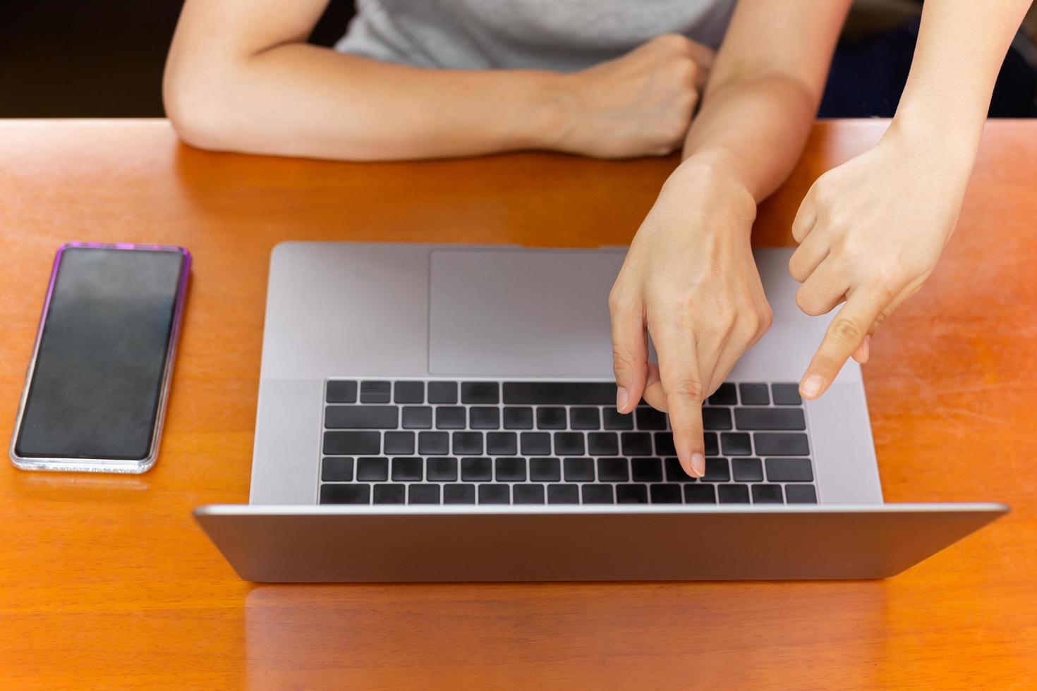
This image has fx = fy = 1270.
Q1. depth from camera for the laptop keyboard
Reply in plain English.
A1. The scene depth at the laptop keyboard is 70.1cm.

Q2. How much distance separates the camera from the smartphone? Reply in plain English.
A2. The z-distance from the camera to the smartphone is 72.2cm.

Q3. I need the actual distance from the black keyboard key @ 560,393 to the smartphone @ 101,359, not the on-screen one. Reply in plain English.
A3. Straight-line distance, the black keyboard key @ 560,393 to the smartphone @ 101,359: 26.1cm.

Q4. Calculate the distance from the laptop keyboard @ 552,445 to the silver laptop @ 537,435. Reply in plain English.
A4. The direct distance between the laptop keyboard @ 552,445 and the silver laptop @ 537,435 works out to 1.0cm.

Q5. Which is farther away in this picture, point 429,233 or point 914,173? Reply in plain English.
A5. In terms of distance to the camera, between point 429,233 and point 914,173 the larger belongs to point 429,233.

Q6. what is distance between point 914,173 and point 361,256
Reply in plain English.
A6. distance from point 914,173 to point 361,256 is roughly 32.1cm

Q7. What is the Euclidean distance between point 884,486 and point 429,233? Reply in plain English.
A7. The segment joining point 884,486 and point 429,233 has a length of 31.4cm.

Q8. What's the camera's distance to the black keyboard key @ 560,393? Reply in plain English.
A8. The black keyboard key @ 560,393 is at a depth of 71.8cm.

